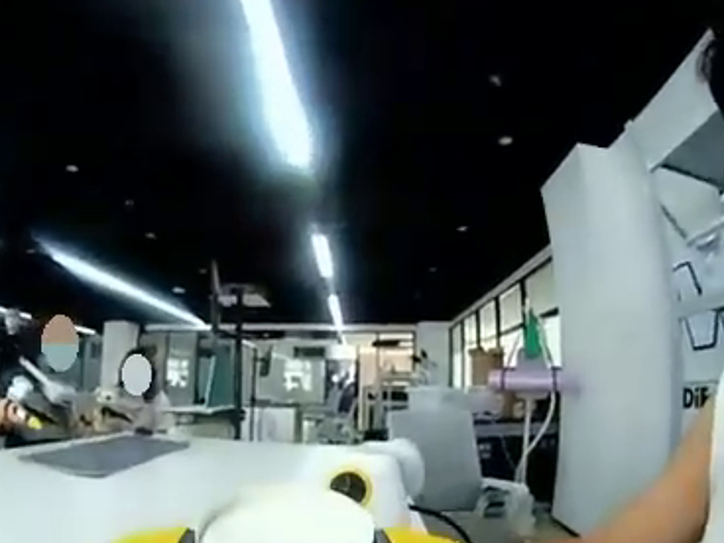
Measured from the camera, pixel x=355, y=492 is 23 centimeters away.
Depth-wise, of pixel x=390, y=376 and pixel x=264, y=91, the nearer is pixel x=264, y=91.
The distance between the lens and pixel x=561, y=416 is 270 centimeters.
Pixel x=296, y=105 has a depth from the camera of 230 centimeters.
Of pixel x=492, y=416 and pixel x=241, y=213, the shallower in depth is pixel x=492, y=416.
